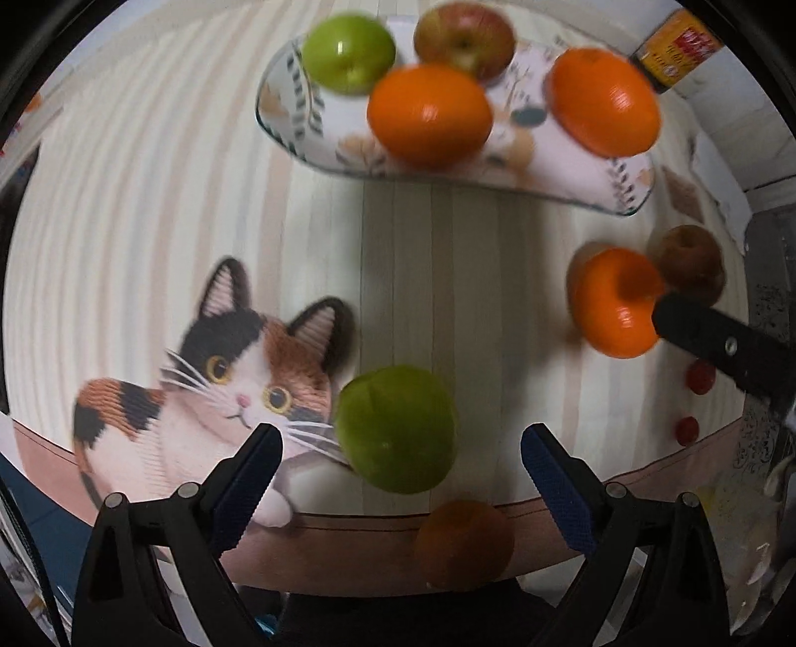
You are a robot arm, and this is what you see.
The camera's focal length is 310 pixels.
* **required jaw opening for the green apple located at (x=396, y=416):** 5 cm
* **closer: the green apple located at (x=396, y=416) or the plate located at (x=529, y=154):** the green apple
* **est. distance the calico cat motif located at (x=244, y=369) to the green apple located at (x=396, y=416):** 9 cm
